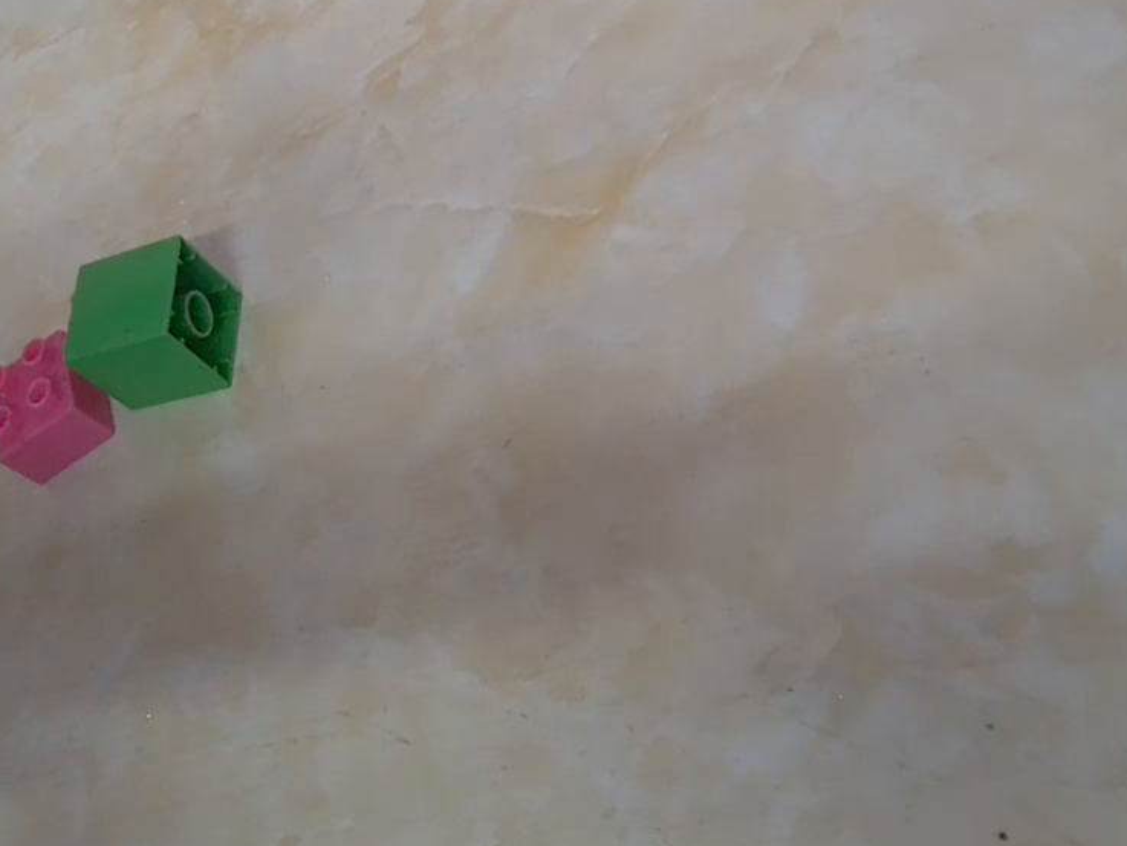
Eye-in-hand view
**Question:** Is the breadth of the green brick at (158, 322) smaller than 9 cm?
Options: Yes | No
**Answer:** Yes

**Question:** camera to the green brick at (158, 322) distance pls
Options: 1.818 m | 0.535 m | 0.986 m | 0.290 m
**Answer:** 0.290 m

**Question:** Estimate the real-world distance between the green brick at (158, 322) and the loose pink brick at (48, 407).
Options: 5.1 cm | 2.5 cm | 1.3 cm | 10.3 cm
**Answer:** 5.1 cm

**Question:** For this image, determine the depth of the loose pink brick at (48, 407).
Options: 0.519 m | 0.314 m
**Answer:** 0.314 m

